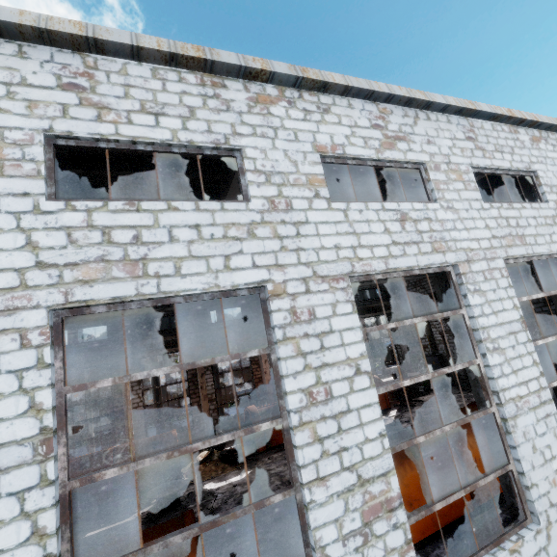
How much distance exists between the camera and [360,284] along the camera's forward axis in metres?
6.88

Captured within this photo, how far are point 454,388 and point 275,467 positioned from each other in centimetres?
1470

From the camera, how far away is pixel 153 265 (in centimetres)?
449

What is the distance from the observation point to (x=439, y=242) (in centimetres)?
669

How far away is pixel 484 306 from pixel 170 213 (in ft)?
21.8

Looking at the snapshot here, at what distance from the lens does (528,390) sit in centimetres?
644

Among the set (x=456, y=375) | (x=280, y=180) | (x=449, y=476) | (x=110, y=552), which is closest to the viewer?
(x=280, y=180)

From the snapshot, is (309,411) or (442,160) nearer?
(309,411)

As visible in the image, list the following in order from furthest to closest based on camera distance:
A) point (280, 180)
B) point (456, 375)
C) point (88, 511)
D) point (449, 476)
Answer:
1. point (456, 375)
2. point (88, 511)
3. point (449, 476)
4. point (280, 180)

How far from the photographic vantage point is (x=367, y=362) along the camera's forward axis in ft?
17.3

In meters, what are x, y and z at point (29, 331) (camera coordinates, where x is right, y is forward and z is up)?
(-3.00, 3.80, -0.63)

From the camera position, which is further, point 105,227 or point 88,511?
point 88,511

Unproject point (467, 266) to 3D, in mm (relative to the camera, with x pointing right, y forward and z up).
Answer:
(4253, 6805, 273)

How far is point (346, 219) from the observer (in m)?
5.95

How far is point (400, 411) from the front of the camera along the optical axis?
64.6ft

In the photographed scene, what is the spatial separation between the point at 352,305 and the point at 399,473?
576cm

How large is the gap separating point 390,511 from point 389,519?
0.37ft

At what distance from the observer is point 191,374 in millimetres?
21244

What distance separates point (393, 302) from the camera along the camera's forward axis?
2764 cm

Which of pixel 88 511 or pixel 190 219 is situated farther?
pixel 88 511

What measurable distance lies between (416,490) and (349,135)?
9.04 metres

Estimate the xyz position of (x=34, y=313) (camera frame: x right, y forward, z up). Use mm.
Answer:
(-2990, 3861, -430)

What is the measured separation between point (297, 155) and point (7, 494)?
20.5ft
